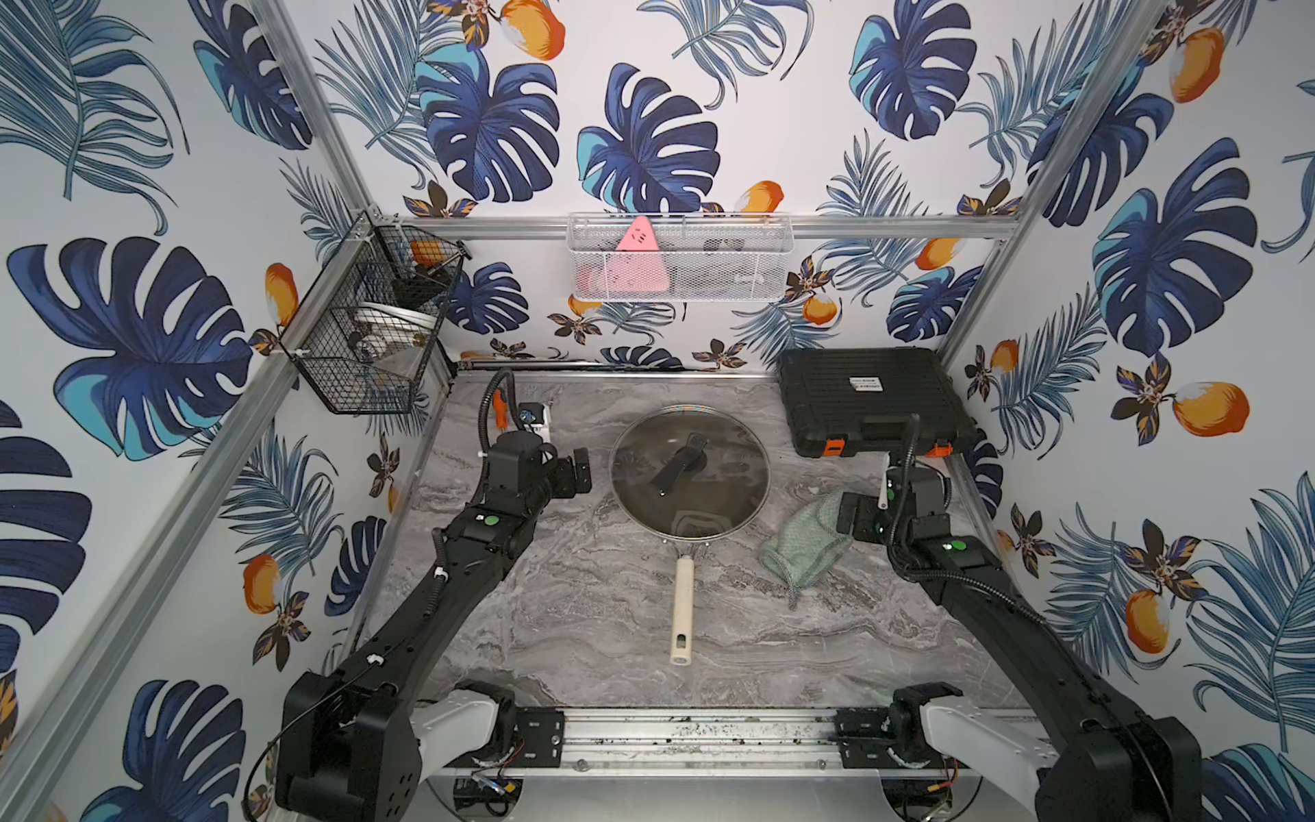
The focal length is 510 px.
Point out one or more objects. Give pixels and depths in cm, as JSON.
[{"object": "black tool case", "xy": [883, 401], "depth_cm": 111.4}, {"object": "pink triangular object", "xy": [637, 257], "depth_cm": 94.2}, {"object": "white mesh shelf basket", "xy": [698, 256], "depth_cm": 103.2}, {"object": "black wire basket", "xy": [377, 307], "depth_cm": 80.5}]
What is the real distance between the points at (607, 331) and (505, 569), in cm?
71.7
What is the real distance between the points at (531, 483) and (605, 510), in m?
0.382
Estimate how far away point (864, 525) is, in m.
0.769
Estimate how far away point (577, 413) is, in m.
1.161
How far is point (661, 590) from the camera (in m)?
0.911
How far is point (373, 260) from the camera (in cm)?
92.0
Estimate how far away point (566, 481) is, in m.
0.748
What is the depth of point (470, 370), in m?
1.293
